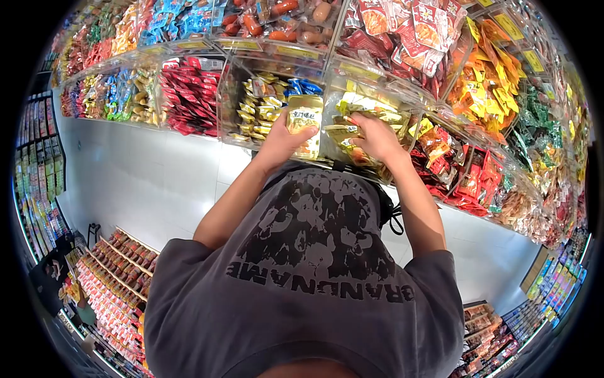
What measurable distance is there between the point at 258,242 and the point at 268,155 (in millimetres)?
174

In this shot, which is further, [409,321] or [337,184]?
[337,184]

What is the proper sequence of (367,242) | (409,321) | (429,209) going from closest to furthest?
(409,321) < (367,242) < (429,209)

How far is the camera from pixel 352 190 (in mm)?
420

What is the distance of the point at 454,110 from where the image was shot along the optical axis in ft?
0.925

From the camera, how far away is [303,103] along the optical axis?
0.335 m

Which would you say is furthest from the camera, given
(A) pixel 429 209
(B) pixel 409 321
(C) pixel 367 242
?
(A) pixel 429 209

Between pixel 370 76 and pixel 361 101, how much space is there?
0.563 feet

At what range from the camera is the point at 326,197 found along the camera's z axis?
14.00 inches

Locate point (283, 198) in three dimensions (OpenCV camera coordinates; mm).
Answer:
(-38, 14, 323)

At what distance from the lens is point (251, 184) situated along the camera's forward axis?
350 mm

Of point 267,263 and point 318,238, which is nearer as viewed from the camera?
point 267,263

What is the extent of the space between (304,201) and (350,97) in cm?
34.3

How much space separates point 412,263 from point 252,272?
28.1cm

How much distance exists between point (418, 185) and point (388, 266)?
200 mm

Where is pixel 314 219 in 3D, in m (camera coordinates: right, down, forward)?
(0.014, 0.046, 0.300)

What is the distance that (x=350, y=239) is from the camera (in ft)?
0.897

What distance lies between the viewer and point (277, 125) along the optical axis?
356mm

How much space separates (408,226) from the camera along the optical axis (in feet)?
1.193

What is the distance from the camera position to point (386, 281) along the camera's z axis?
0.649ft

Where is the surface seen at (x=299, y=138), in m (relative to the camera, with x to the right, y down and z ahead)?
(-0.012, -0.097, 0.359)

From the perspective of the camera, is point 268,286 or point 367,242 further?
point 367,242

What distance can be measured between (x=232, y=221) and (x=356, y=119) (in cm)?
34.1
